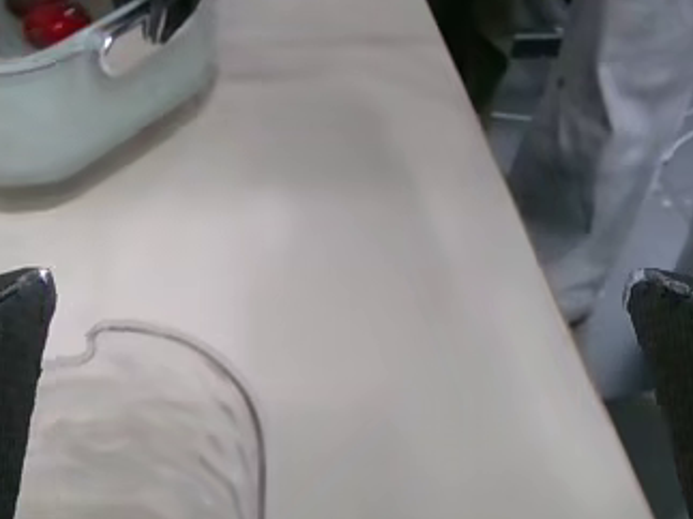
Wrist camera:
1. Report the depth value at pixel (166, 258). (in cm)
It's roughly 33.5 cm from the lens.
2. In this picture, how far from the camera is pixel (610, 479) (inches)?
Approximately 11.4 in.
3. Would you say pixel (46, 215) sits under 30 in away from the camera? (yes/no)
yes
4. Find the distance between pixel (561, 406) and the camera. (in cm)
I'd say 30.9 cm.
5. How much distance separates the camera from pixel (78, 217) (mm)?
Depth: 346 mm.
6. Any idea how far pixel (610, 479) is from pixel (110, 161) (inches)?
Close to 9.4 in.
